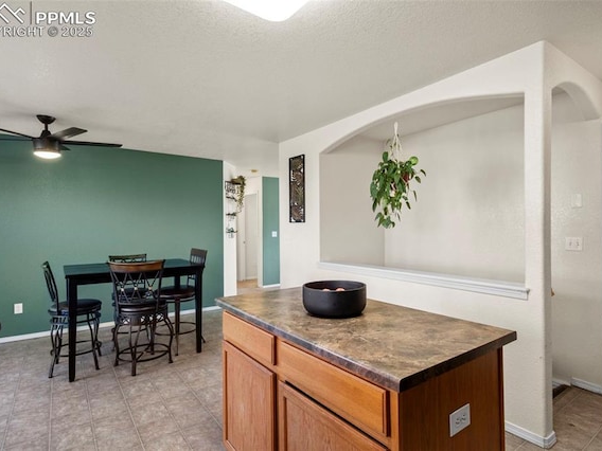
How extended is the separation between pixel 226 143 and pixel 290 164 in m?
0.94

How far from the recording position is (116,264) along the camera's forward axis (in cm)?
301

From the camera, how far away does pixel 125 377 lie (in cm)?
304

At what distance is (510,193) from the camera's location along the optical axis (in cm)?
304

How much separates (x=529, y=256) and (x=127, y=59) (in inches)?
112

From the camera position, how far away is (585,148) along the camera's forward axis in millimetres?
2683

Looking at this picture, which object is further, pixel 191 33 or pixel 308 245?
pixel 308 245

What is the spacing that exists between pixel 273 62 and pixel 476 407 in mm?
2220

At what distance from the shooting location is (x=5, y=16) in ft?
5.94

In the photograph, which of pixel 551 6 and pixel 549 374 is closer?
pixel 551 6

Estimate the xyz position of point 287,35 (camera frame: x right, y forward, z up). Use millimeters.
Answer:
(-77, 1994, 1102)

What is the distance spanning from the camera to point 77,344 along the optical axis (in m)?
3.80

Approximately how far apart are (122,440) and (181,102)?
2.59 meters

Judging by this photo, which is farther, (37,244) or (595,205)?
(37,244)

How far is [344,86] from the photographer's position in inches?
107

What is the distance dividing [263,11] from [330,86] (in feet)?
4.57

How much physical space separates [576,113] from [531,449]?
2448mm

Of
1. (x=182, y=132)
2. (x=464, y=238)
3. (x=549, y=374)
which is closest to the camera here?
(x=549, y=374)

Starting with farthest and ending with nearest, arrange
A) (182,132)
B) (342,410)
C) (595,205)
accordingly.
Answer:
(182,132), (595,205), (342,410)

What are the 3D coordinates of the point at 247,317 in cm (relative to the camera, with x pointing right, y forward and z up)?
(-26, 168, -45)

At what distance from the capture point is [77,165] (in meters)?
4.43

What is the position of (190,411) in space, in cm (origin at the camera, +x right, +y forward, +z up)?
(-80, 248, -134)

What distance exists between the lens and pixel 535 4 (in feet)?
5.67
